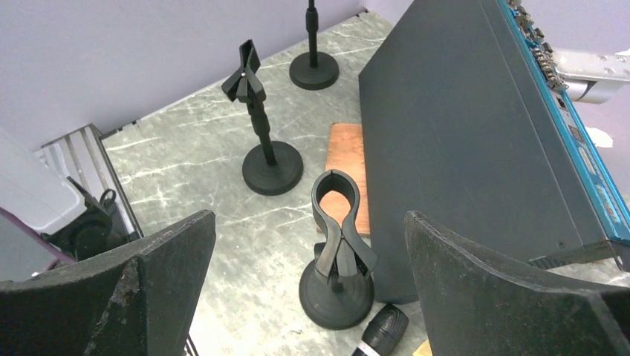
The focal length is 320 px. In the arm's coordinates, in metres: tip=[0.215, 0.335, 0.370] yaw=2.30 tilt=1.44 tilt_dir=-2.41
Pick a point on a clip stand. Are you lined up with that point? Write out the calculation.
Clip stand: at (272, 163)
Where the gripper would land if lowered straight down: (327, 325)
Offset right in the picture ≈ -0.094 m
Offset up in the picture ≈ 0.257 m
Picture right, in the arm's axes = (cos(yaw), sin(yaw)) = (cos(2.30), sin(2.30)) = (-0.666, 0.746)
Picture up, in the arm's axes = (-sin(yaw), cos(yaw)) = (-0.746, -0.666)
Move = offset right × picture right + offset up × picture up = -0.094 × (-0.666, 0.746) + 0.257 × (-0.746, -0.666) = (-0.129, -0.241) m
Goal = tip + move = (0.215, 0.335) + (-0.129, -0.241) = (0.086, 0.094) m
Distance to move = √((-0.129)² + (-0.241)²) = 0.273 m
Lined up (within 0.02 m)? 0.273 ≥ 0.02, so no
